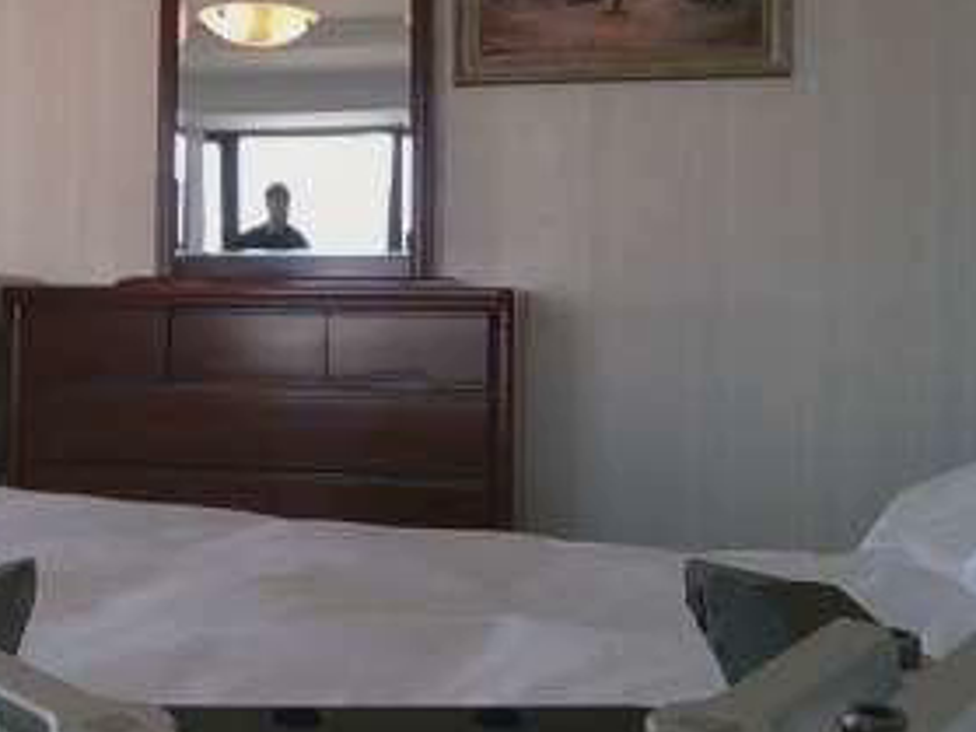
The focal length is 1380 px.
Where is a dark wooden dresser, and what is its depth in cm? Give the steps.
Position in the image: (309, 401)
Edges: (12, 404), (512, 404)
Apparent size = 512 - 12 = 500 px
Actual size ≈ 112.1 cm
Distance from the camera = focal length × actual size / apparent size = 1380 × 112.1 / 500 = 309.4 cm
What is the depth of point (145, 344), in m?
3.04
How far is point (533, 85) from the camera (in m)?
3.33
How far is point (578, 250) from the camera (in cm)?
330.4
